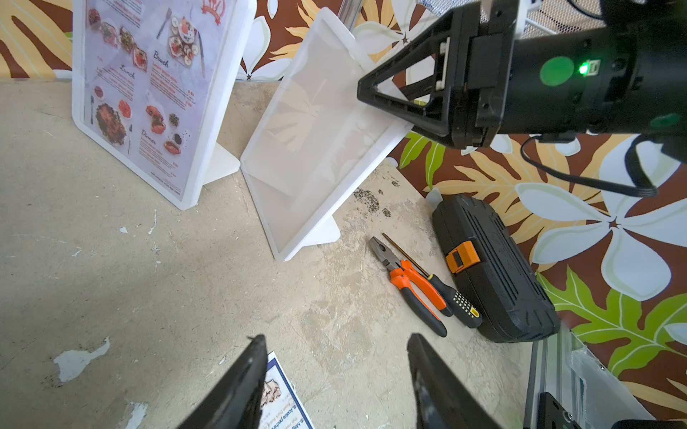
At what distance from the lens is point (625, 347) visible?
1.487 feet

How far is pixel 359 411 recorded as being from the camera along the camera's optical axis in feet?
0.815

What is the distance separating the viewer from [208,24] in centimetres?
19.1

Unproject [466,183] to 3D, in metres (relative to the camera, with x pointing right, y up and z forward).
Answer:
(0.283, 0.060, 0.546)

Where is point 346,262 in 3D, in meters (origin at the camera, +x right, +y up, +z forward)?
(0.007, -0.068, 0.348)

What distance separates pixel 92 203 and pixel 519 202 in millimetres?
663

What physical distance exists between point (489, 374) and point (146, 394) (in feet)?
1.348

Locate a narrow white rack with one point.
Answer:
(208, 163)

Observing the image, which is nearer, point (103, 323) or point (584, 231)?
point (103, 323)

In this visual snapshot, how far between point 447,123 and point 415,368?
0.132m

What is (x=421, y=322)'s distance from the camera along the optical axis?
34.7cm

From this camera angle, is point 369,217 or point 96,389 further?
point 369,217

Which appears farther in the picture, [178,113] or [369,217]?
[369,217]

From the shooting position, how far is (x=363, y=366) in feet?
0.905

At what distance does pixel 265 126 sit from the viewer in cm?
31.6

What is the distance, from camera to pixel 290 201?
28.6cm

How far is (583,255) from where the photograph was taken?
449mm

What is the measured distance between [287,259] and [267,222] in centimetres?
5.4
